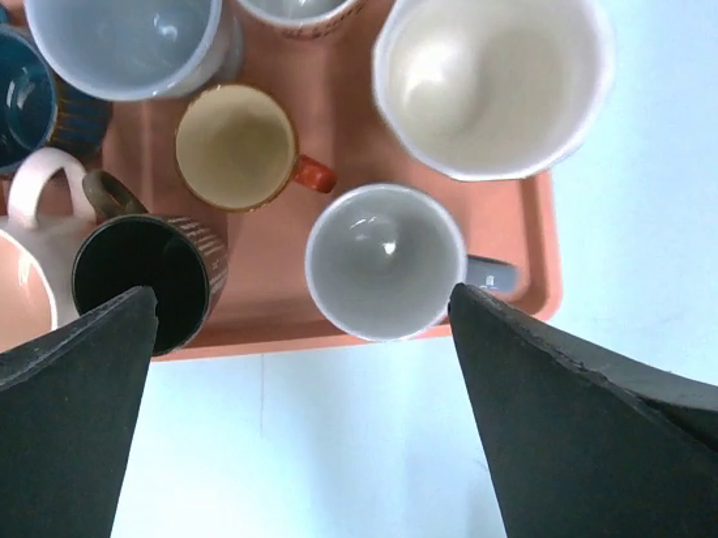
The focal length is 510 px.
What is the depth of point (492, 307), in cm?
12.0
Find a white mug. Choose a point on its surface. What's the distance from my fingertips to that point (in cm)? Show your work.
Where the fingertips would meet: at (302, 297), depth: about 14.9 cm
White mug: at (131, 20), depth: about 25.5 cm
Ahead = object depth - fingertip depth = 25.5 - 14.9 = 10.6 cm
Right of the fingertips: about -8.7 cm
Down from the fingertips: about -12.7 cm
Straight-line distance = sqrt(ahead^2 + right^2 + down^2) = sqrt(10.6^2 + (-8.7)^2 + (-12.7)^2) = 18.7 cm
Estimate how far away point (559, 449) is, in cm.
8.6
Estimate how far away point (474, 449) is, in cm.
33.1
